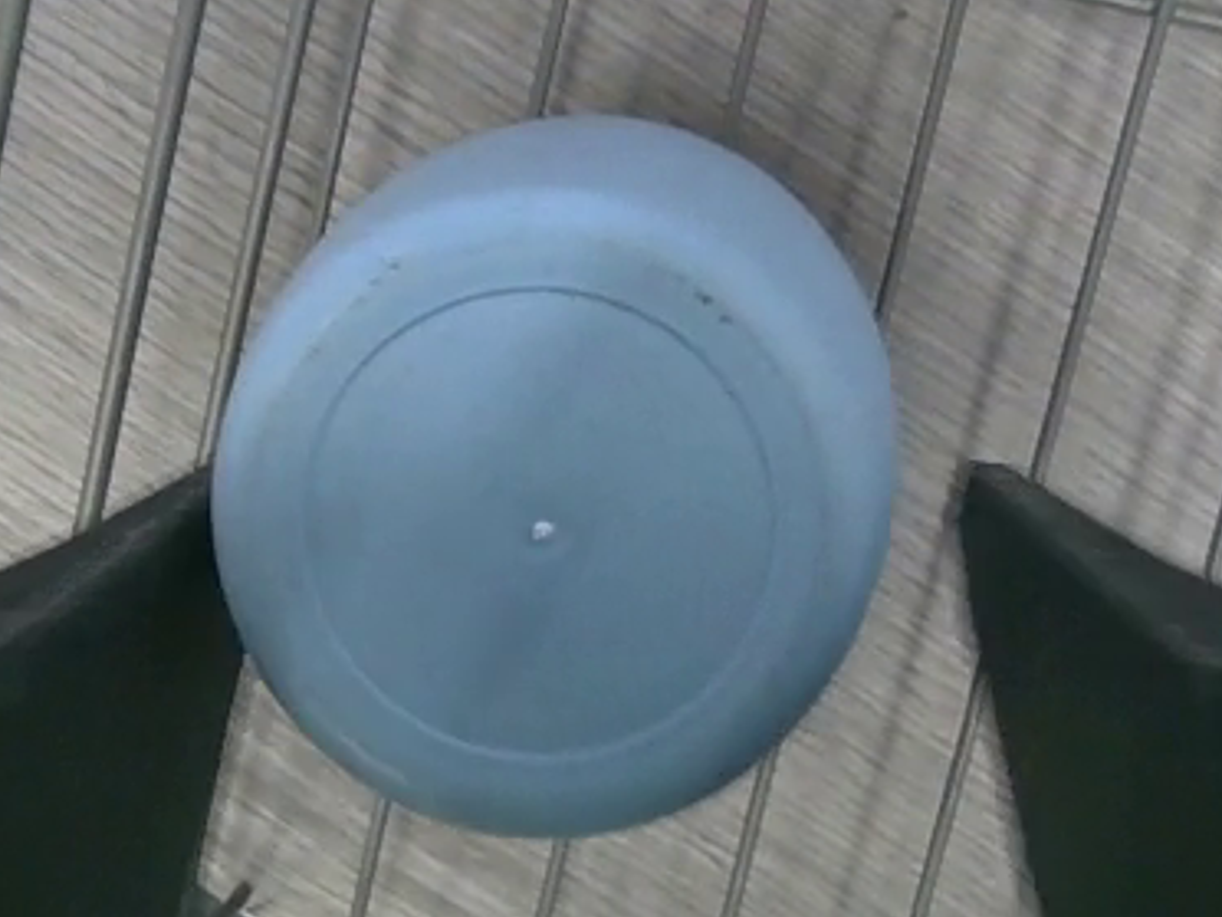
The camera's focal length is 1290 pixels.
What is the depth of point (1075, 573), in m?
0.108
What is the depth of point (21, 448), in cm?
23.7
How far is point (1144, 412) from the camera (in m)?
0.221
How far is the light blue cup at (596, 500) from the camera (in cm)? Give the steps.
True size ≈ 5.3 cm
Edges: (283, 291), (838, 661)
Apparent size = sqrt((838 - 283)^2 + (661 - 291)^2) = 667 px
Depth = focal length * true size / apparent size = 1290 * 5.3 / 667 = 10.3 cm
